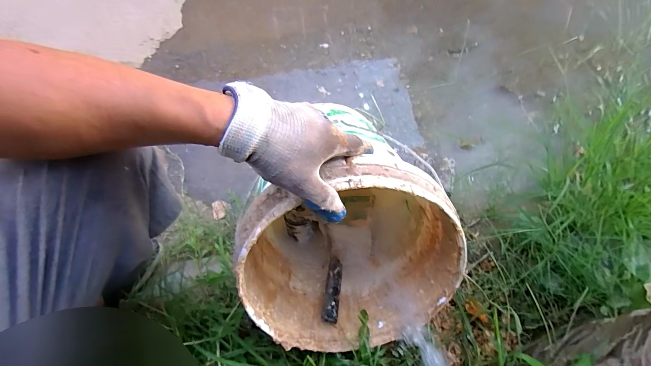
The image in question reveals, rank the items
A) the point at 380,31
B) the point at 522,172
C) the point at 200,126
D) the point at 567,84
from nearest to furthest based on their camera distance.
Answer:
1. the point at 200,126
2. the point at 522,172
3. the point at 567,84
4. the point at 380,31

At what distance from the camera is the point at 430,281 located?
0.49 metres

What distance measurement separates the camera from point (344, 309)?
1.768 feet

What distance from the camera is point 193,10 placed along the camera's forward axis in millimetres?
1099

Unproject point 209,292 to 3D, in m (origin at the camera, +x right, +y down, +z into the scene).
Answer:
(-0.219, 0.208, 0.616)

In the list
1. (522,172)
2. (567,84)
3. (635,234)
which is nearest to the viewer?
(635,234)

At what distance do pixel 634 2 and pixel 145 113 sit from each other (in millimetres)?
1429

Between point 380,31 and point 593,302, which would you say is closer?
point 593,302

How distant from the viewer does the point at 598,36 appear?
0.93m

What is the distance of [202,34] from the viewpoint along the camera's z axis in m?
1.07

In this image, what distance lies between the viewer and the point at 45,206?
0.995 ft

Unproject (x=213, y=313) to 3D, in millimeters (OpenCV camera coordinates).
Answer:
(-195, 229, 567)

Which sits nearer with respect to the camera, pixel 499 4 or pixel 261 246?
pixel 261 246

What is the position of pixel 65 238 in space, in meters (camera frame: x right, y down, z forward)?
(-0.254, 0.055, 0.317)

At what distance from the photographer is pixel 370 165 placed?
366mm

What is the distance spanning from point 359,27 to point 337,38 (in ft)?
0.27

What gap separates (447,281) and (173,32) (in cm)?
109.3

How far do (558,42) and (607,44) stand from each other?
0.441 feet

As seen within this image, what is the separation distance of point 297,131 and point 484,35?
927 millimetres

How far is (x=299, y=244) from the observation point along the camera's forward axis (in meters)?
0.60

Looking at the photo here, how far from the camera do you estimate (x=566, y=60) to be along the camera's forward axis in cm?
89.6

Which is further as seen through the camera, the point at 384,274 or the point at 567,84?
the point at 567,84

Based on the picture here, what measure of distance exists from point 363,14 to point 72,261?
3.483 ft
